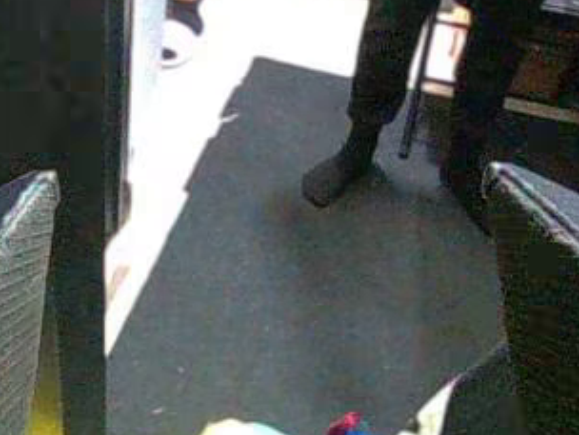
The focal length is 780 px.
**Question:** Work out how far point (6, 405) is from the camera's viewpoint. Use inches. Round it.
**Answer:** 3 in

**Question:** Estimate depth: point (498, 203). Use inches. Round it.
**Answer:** 4 in

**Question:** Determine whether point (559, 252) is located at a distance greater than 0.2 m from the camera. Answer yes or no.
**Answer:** No

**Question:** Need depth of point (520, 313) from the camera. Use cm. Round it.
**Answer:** 10 cm

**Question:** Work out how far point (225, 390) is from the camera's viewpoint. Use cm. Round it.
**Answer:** 114 cm

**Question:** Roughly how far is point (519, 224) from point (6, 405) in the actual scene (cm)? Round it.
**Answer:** 7 cm

